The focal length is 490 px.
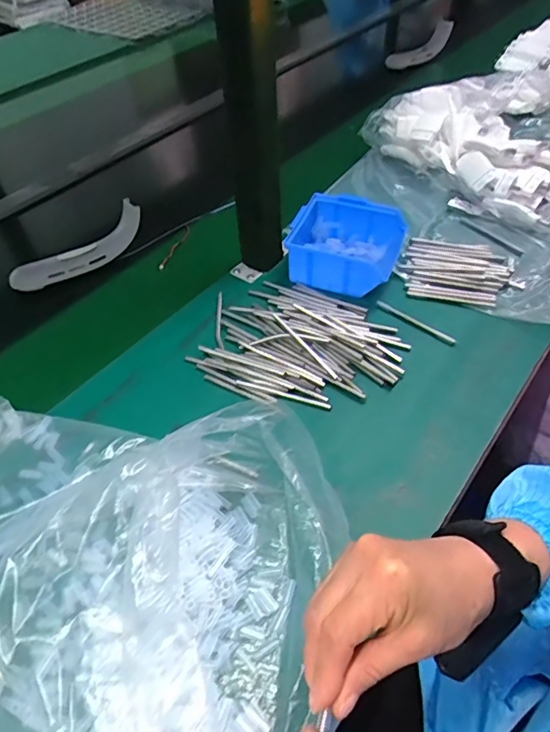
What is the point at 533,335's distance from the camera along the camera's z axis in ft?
1.894

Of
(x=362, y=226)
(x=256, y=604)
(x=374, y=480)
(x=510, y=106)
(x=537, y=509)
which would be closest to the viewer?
(x=537, y=509)

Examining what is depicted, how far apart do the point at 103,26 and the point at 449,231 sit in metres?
1.311

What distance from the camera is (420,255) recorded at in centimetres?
67.7

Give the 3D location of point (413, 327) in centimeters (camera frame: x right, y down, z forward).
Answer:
(16.8, -4.7, 59.9)

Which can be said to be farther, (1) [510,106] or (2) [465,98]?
(1) [510,106]

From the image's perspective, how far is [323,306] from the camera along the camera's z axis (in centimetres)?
61.9

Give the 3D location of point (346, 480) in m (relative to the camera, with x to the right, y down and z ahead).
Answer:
(0.070, 0.111, 0.483)

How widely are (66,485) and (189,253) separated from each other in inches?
15.86

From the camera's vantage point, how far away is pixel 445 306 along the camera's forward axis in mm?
623

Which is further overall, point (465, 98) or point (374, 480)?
point (465, 98)

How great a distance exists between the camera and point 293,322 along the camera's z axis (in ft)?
1.920

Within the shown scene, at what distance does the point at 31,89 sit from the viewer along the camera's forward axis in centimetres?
158.0

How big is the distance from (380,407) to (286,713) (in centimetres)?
28.7

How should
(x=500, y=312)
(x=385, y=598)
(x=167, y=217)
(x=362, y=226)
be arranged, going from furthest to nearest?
(x=167, y=217), (x=362, y=226), (x=500, y=312), (x=385, y=598)

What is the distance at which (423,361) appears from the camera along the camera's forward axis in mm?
563

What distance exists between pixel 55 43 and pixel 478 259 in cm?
148.8

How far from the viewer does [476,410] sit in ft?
1.708

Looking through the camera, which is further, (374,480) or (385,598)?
(374,480)

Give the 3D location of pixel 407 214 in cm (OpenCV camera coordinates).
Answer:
(20.2, -23.3, 75.8)

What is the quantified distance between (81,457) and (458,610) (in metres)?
0.368

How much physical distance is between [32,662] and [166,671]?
110mm

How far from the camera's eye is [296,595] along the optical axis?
1.322ft
